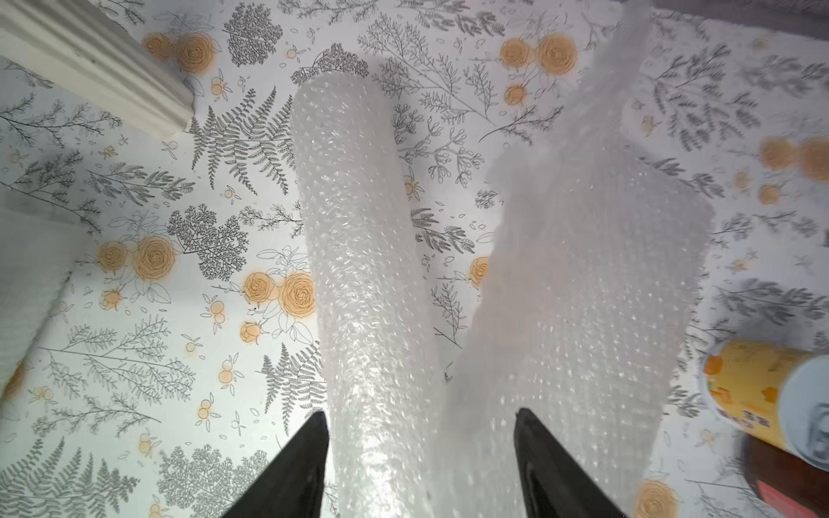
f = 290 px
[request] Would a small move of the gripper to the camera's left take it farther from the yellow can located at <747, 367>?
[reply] yes
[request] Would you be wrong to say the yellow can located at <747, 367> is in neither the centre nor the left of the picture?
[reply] no
